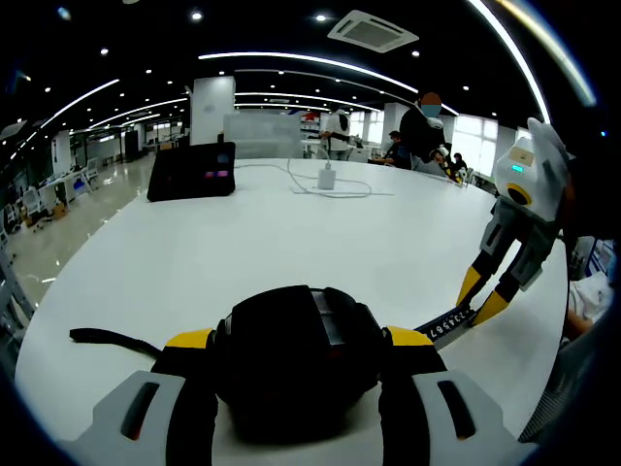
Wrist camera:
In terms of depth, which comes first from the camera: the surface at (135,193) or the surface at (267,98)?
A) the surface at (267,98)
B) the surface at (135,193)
B
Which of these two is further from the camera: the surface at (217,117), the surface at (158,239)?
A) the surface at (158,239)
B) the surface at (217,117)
B
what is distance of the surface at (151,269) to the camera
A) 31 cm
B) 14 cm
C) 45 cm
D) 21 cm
D
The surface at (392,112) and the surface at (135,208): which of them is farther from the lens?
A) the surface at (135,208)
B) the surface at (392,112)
B
